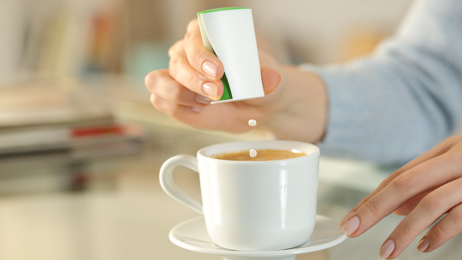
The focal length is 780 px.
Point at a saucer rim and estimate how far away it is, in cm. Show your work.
Pixel: (257, 253)
Edges: (170, 241), (343, 241)
Apparent size = 343 − 170 = 173 px
Physical size ≈ 10.8 cm
Depth = focal length × physical size ÷ apparent size = 780 × 10.8 ÷ 173 = 48.7 cm
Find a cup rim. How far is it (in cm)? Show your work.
Pixel: (257, 142)
Edges: (198, 151), (318, 148)
Apparent size = √((318 − 198)² + (151 − 148)²) = 120 px
Physical size ≈ 8.1 cm
Depth = focal length × physical size ÷ apparent size = 780 × 8.1 ÷ 120 = 52.6 cm
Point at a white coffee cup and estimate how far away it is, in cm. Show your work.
Pixel: (252, 195)
Edges: (160, 181), (315, 204)
Apparent size = √((315 − 160)² + (204 − 181)²) = 157 px
Physical size ≈ 10.0 cm
Depth = focal length × physical size ÷ apparent size = 780 × 10.0 ÷ 157 = 49.7 cm
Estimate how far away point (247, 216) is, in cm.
49.4
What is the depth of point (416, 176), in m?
0.52
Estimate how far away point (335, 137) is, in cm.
79.6
